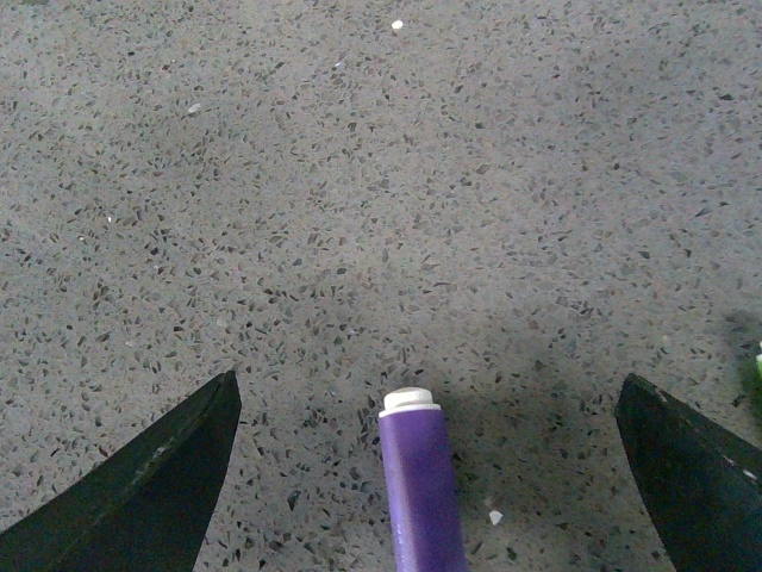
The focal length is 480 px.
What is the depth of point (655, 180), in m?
0.137
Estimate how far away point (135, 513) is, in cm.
6.5
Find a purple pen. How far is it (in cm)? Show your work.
Position in the image: (426, 536)
Edge pixels: (387, 487), (454, 477)
Span in the image = sqrt((454 - 387)**2 + (487 - 477)**2) = 68 px
Real span ~ 1.5 cm
Distance = focal length * real span / span in the image = 480 * 1.5 / 68 = 10.6 cm
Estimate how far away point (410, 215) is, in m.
0.142
